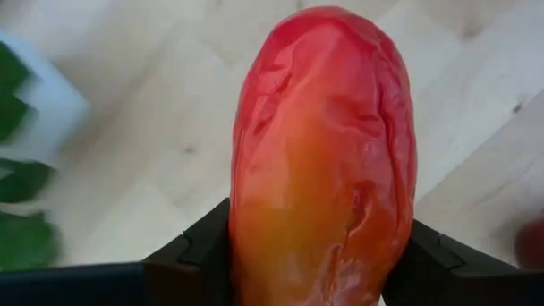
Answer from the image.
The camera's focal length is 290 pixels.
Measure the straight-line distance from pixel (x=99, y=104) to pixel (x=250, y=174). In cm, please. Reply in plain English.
Close to 17.7 cm.
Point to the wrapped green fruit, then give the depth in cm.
I'd need a view that shows the wrapped green fruit, and this one doesn't.
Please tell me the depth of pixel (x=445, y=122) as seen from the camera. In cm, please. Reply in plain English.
The camera is 17.1 cm from pixel (x=445, y=122).
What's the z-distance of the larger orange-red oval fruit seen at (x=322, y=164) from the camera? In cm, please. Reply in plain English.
That's 6.2 cm.
